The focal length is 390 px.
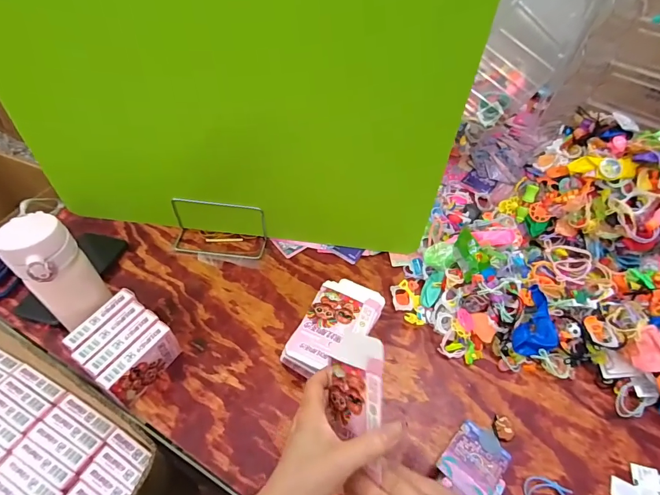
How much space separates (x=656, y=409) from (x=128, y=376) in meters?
0.673

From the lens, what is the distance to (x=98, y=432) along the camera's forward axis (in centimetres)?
51.6

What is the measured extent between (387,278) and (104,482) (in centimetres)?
47.0

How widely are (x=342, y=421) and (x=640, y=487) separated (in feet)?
1.211

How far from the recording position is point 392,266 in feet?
2.150

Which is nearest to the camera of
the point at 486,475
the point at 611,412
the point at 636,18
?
the point at 486,475

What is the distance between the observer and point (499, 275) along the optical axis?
59.2 cm

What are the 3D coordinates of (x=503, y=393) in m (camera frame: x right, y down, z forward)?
(0.232, 0.195, 0.520)

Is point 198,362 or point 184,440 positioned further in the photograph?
point 198,362

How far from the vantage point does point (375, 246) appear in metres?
0.662

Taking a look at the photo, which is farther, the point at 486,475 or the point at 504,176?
the point at 504,176

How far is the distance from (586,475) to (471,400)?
14.4 cm

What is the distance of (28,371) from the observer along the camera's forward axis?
0.577 metres

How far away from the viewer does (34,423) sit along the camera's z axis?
52.5 centimetres

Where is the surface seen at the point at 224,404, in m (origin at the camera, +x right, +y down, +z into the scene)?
(-0.134, 0.201, 0.498)

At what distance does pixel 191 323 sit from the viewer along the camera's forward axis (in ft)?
1.869

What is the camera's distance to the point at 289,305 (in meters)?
0.593

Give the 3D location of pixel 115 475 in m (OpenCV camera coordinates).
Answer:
(-0.266, 0.284, 0.485)

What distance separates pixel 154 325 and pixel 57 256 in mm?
134

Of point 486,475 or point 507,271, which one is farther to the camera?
point 507,271

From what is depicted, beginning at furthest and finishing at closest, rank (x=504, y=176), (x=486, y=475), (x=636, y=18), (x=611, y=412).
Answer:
(x=504, y=176) → (x=636, y=18) → (x=611, y=412) → (x=486, y=475)

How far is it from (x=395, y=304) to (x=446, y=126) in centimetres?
26.6

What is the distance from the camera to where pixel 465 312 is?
56.0cm
